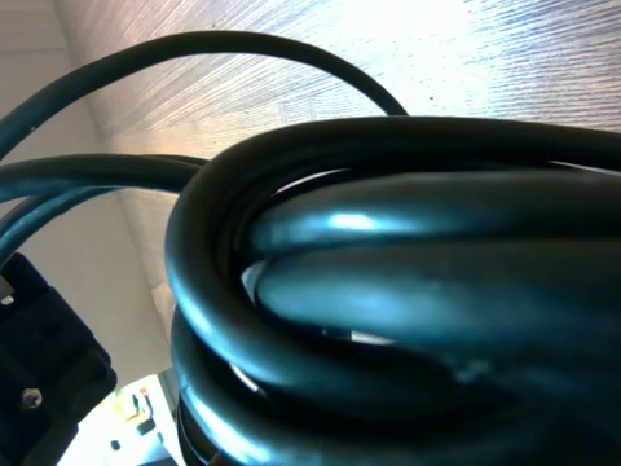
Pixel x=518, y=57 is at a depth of 176 mm.
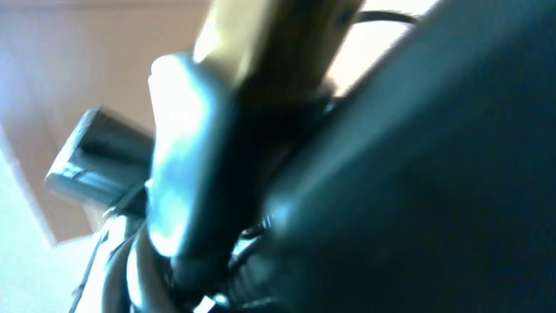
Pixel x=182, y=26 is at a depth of 816 mm.
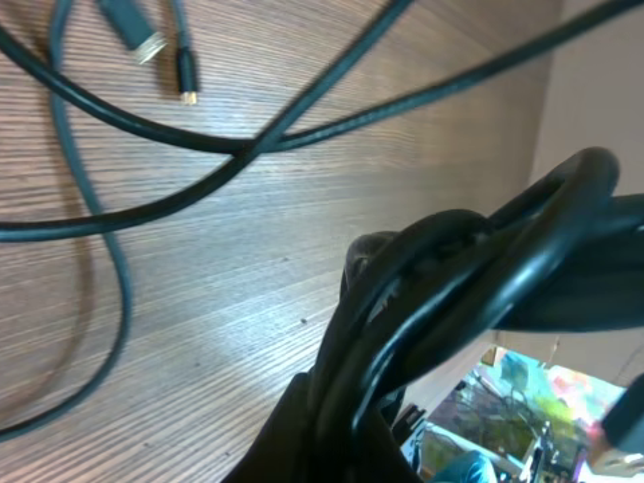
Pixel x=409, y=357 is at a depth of 75 mm.
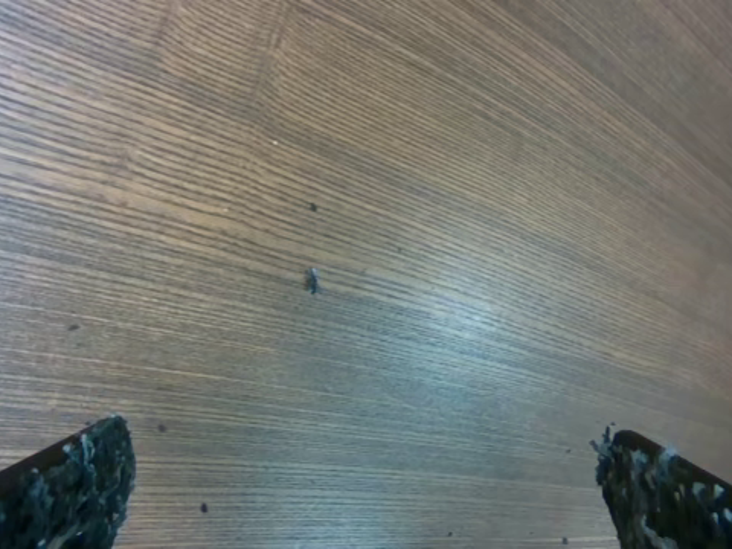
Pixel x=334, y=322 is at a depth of 219 mm.
